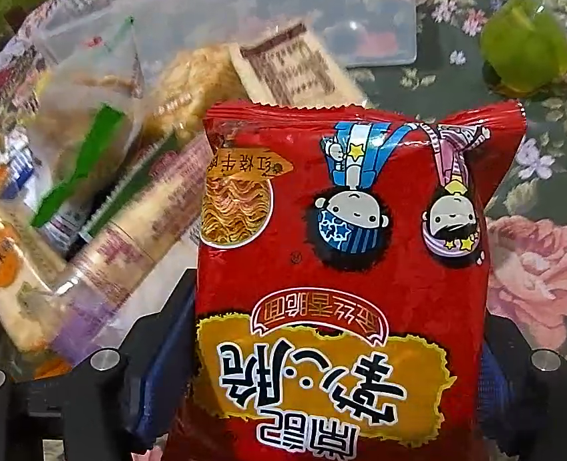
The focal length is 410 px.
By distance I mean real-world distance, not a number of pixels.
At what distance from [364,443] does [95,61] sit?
0.190 metres

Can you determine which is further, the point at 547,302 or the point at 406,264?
the point at 547,302

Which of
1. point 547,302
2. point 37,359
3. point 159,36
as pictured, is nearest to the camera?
point 547,302

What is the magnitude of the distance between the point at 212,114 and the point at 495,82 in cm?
15.7

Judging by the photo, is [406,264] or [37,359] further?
[37,359]

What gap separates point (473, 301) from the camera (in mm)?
83

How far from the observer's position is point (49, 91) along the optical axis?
148mm

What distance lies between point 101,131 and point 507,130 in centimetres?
13.3

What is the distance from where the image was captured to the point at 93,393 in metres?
0.069

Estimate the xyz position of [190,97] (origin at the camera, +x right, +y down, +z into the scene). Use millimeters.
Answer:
(-47, -65, 195)

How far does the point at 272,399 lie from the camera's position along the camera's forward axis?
89 mm

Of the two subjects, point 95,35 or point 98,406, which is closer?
point 98,406

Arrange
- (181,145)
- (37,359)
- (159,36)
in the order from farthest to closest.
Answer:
(159,36), (181,145), (37,359)

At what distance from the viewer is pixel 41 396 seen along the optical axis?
0.070 metres

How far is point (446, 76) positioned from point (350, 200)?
14.9 cm

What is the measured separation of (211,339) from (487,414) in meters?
0.064

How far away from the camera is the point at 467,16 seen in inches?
8.54

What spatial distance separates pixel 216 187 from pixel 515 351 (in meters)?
0.081

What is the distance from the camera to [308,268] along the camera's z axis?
0.305ft

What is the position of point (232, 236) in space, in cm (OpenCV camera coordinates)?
(-1.2, 0.2, 10.0)

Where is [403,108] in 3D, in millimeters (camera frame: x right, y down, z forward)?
(59, -60, 193)

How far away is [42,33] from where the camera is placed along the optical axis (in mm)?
228

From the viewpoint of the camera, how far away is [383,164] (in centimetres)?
9.0
